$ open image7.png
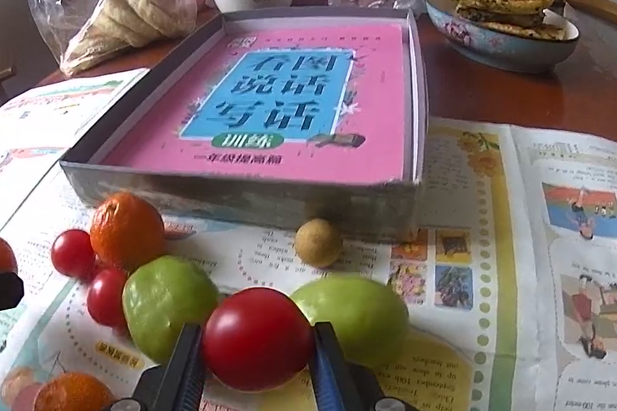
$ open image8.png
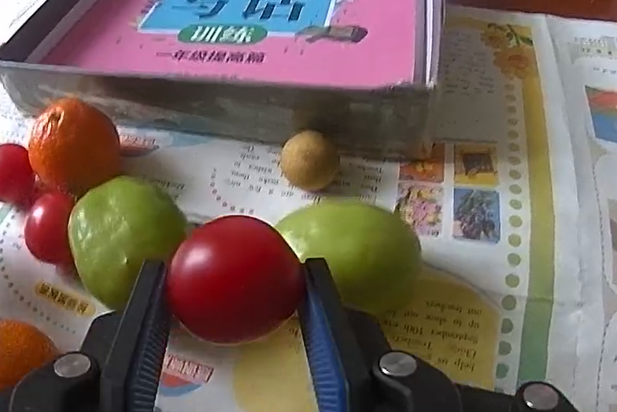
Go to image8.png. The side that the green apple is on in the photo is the left.
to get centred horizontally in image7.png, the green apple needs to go right.
